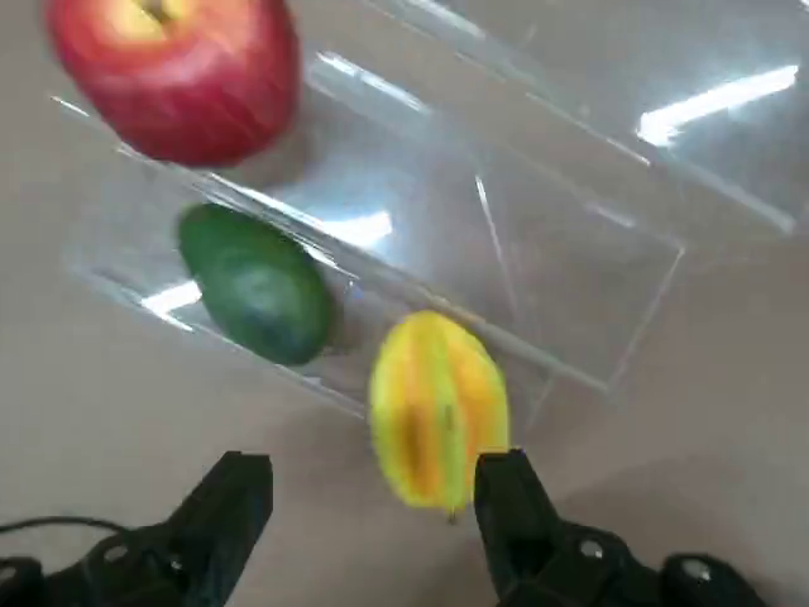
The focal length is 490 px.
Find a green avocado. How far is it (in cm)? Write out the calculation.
Location: (255, 285)
Endpoints: (210, 202), (306, 363)
Size in the image = √((306 - 210)² + (363 - 202)²) = 187 px
Physical size ≈ 9.4 cm
Distance from the camera = focal length × physical size / size in the image = 490 × 9.4 / 187 = 24.6 cm
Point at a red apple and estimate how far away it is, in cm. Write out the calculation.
Location: (177, 75)
Endpoints: (76, 83), (298, 83)
Size in the image = 298 - 76 = 222 px
Physical size ≈ 6.9 cm
Distance from the camera = focal length × physical size / size in the image = 490 × 6.9 / 222 = 15.2 cm
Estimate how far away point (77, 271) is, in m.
0.301
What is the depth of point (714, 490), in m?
0.344
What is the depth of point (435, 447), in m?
0.236
